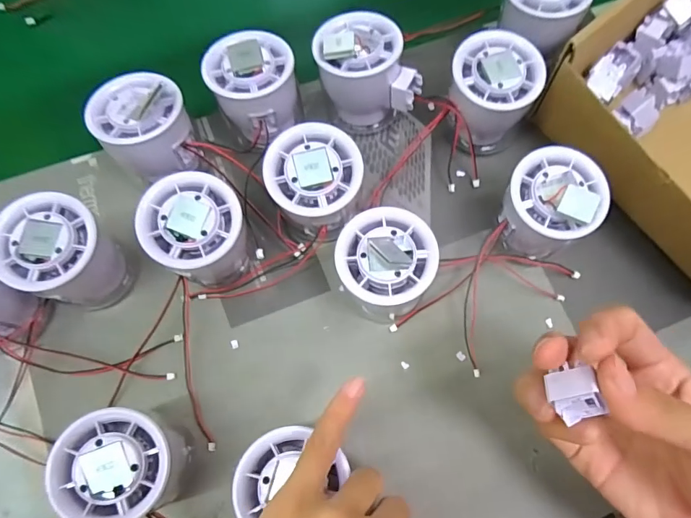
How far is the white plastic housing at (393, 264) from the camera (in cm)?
27.0
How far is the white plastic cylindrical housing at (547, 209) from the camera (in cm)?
27.9
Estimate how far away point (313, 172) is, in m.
0.253
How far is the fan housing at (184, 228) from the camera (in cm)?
27.2
